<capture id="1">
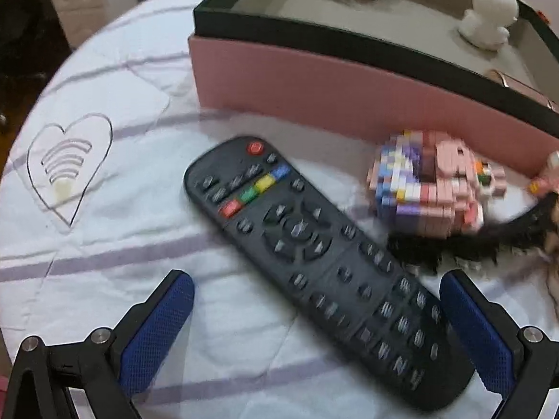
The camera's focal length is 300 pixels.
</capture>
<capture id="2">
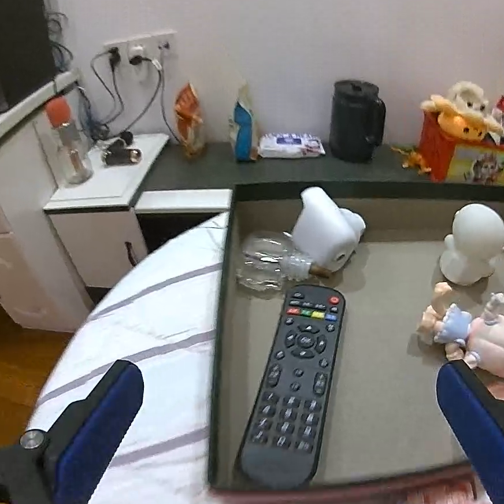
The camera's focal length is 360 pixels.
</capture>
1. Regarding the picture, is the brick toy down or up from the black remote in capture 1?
up
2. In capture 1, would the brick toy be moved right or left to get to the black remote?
left
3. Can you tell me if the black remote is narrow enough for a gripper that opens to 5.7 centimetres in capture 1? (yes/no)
Yes
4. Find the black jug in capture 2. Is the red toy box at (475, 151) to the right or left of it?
right
